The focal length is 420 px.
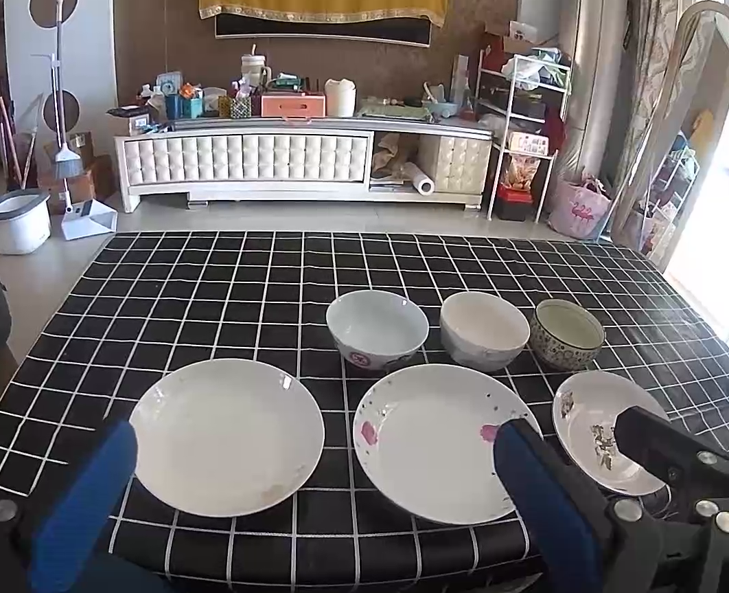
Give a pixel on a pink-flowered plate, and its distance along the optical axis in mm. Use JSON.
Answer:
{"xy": [444, 443], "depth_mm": 399}

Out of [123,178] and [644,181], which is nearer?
[123,178]

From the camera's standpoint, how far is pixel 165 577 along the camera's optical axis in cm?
25.8

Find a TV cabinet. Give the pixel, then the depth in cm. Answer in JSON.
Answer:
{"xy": [300, 158], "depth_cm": 179.0}

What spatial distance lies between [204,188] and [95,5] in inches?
46.75

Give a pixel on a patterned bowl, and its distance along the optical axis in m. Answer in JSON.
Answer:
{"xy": [568, 334], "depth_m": 0.499}

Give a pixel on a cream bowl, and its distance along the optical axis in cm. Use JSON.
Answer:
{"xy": [485, 331], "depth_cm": 53.0}

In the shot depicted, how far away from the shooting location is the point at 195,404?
15.54 inches

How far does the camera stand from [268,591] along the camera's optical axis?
10.98 inches

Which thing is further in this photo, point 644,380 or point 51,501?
point 644,380

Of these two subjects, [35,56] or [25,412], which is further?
[35,56]

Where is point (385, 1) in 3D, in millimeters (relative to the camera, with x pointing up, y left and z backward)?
(1397, -144, -1654)

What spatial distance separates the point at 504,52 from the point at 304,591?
214.5 cm

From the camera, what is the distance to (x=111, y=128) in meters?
1.516

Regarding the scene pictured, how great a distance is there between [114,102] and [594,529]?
2376mm

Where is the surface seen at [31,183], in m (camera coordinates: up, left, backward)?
(0.607, 1.732, -1.652)

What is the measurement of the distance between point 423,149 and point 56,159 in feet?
5.729

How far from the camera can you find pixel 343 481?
35.9cm

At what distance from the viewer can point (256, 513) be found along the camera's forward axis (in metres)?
0.317

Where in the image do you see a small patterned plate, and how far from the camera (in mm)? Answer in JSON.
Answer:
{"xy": [598, 429], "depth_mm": 424}

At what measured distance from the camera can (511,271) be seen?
721mm

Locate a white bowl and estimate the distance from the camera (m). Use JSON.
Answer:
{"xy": [377, 330], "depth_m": 0.512}

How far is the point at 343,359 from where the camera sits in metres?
0.496
